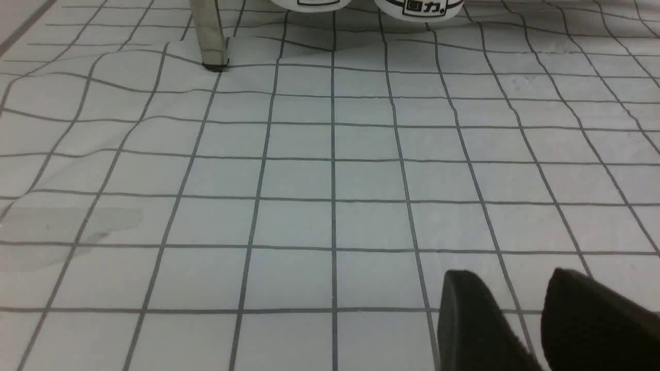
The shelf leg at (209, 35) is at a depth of 36.8 cm.
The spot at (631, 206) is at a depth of 29.6 cm.
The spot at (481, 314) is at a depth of 9.4 cm.
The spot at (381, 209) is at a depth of 28.4 cm.
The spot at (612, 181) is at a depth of 31.5 cm.
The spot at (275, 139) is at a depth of 33.0 cm.
